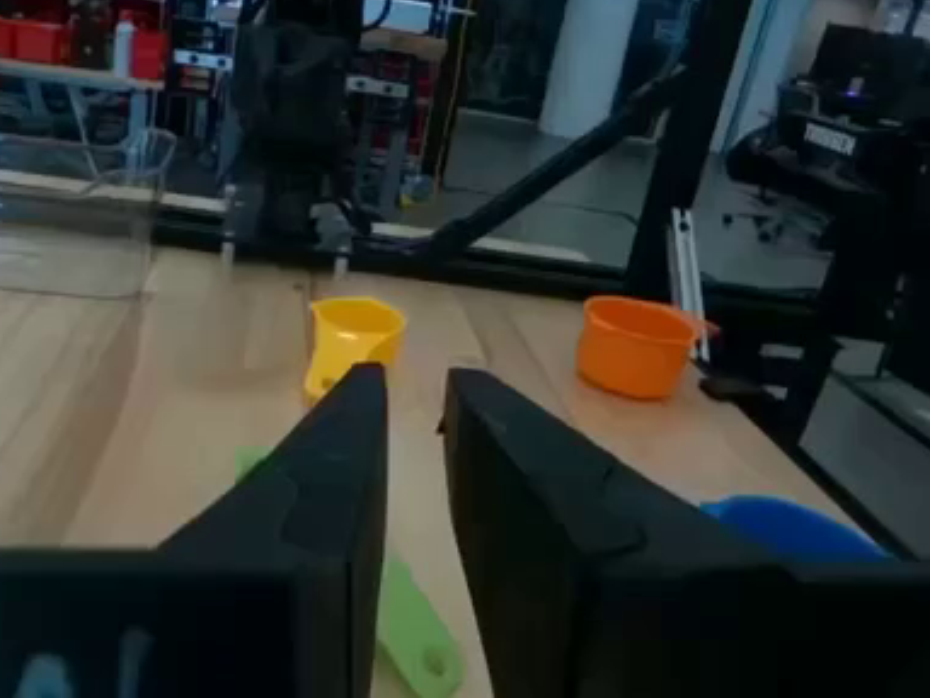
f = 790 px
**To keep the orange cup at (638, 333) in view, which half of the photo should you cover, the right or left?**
left

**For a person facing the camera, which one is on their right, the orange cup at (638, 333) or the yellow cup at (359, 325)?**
the yellow cup

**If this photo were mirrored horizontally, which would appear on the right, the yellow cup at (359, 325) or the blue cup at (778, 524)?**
the yellow cup

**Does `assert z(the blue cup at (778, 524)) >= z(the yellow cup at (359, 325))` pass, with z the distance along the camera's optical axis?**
no

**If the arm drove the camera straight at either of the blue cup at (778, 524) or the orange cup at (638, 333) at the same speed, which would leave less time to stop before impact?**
the blue cup

